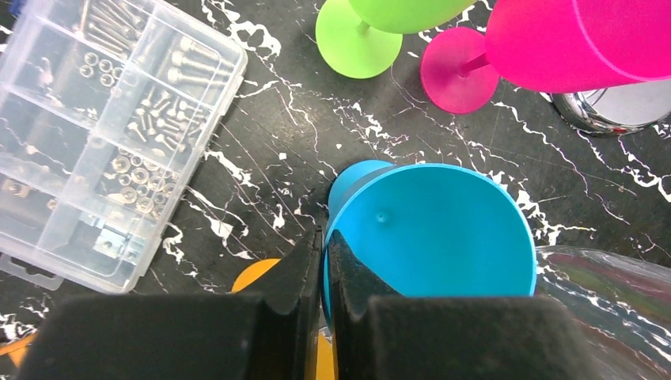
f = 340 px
Tell me the distance between the camera and the point at (x=542, y=35).
Options: 31.0 cm | 22.2 cm | 15.8 cm | 43.5 cm
-> 15.8 cm
Depth estimate for the point at (x=463, y=149), please.
Options: 15.4 cm | 44.5 cm | 31.2 cm | 21.9 cm
-> 31.2 cm
distance from camera to the point at (x=261, y=119)?
Options: 28.5 cm | 16.1 cm | 50.5 cm | 89.5 cm
-> 28.5 cm
Quick one: depth of the point at (x=156, y=71)?
Options: 23.8 cm | 39.5 cm
-> 23.8 cm
Estimate the extra distance from the camera to the point at (x=170, y=238) compared with the point at (x=54, y=27).
Options: 49.8 cm | 12.4 cm | 6.2 cm | 24.8 cm
-> 6.2 cm
I want to know how far the point at (x=634, y=186) is from the camera.
Options: 50.9 cm | 22.9 cm | 76.0 cm | 34.1 cm
-> 34.1 cm
If you stretched a string from the point at (x=463, y=149) straight to the point at (x=170, y=238), how long would it be?
Options: 26.9 cm | 8.6 cm | 4.9 cm | 15.2 cm
-> 26.9 cm
